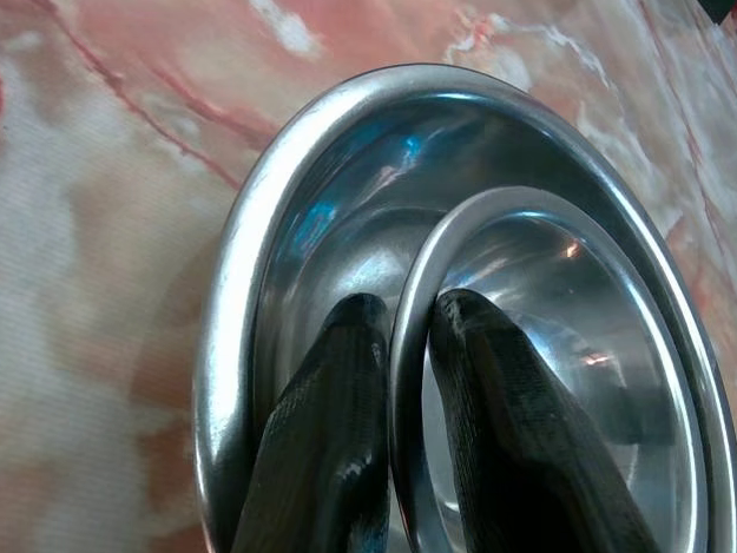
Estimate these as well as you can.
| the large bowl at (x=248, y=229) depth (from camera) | 3.7 in |
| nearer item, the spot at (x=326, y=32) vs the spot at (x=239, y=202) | The spot at (x=239, y=202) |
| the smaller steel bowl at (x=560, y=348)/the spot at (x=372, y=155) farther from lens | The smaller steel bowl at (x=560, y=348) |
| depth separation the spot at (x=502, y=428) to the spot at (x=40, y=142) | 1.9 in |
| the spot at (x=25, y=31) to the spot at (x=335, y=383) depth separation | 2.0 in |
